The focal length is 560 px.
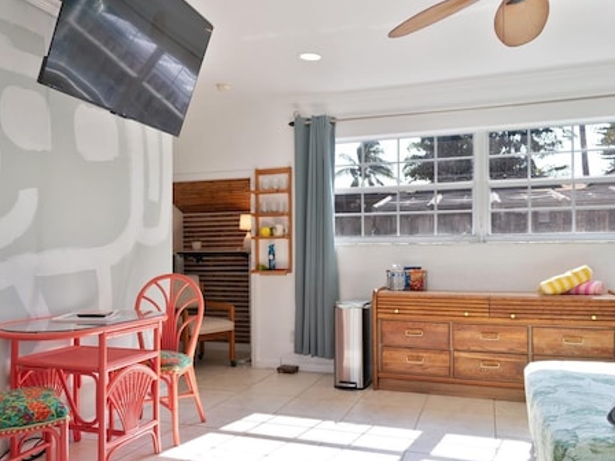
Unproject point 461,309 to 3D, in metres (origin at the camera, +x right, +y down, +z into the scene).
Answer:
(1.17, 0.61, 4.42)

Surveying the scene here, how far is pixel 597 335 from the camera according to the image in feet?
13.6

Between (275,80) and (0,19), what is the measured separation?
2.35 meters

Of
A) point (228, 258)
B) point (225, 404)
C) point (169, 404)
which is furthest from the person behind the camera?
point (228, 258)

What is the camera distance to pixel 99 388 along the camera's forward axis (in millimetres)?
2493

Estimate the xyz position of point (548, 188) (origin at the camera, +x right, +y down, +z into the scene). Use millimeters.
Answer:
(1959, -338, 4827)

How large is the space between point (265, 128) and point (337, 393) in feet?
8.29

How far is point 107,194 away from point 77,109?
22.3 inches

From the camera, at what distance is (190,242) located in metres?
6.58

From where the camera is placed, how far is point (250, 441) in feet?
10.6

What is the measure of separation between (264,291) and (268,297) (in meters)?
0.07

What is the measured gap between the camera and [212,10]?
332 cm

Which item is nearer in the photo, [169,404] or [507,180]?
[169,404]

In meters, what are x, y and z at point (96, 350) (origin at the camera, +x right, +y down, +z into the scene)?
(-1.14, 0.65, 2.93)

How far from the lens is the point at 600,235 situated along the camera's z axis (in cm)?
467

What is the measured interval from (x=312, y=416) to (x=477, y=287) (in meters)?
1.89

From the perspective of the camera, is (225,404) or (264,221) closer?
(225,404)

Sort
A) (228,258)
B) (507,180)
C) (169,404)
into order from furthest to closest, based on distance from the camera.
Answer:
(228,258)
(507,180)
(169,404)

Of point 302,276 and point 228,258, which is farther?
point 228,258

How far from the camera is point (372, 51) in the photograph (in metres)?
4.11

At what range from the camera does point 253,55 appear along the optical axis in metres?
4.13

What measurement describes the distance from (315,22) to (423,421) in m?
2.63

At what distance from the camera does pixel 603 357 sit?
413cm
